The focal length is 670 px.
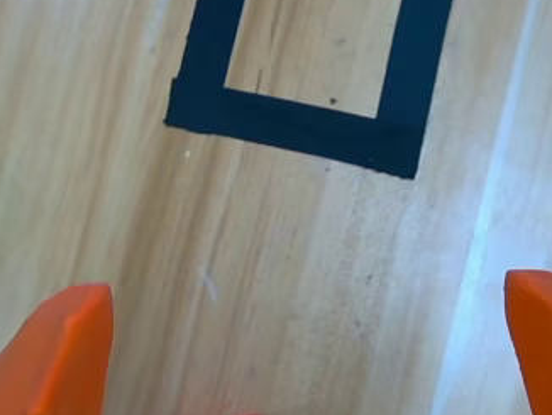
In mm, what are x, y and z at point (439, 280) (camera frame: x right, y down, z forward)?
(63, 28, 256)

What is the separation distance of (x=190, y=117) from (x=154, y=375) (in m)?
0.10

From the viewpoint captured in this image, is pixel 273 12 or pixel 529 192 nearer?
pixel 529 192

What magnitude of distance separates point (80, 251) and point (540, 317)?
0.20 metres

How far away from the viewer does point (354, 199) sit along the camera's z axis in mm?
264

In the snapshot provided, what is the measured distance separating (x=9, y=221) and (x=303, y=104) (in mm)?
132

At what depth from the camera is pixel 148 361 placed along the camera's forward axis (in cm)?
26.3

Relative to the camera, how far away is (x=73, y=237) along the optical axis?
0.898 feet

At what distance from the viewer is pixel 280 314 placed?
0.854 ft

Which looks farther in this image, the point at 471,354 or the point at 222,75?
the point at 222,75

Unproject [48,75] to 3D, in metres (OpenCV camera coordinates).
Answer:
(-0.096, -0.055, 0.285)

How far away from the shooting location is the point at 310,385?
0.26m

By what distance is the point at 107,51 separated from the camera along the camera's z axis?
0.28 m

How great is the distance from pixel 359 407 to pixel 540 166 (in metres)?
0.12

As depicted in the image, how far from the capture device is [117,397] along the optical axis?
0.26 meters

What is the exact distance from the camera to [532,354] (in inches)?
4.84

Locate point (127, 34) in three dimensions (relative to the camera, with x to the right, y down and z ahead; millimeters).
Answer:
(-62, -72, 284)

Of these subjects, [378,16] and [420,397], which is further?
[378,16]

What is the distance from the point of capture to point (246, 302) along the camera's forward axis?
0.26 m

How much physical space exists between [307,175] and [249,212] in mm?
27
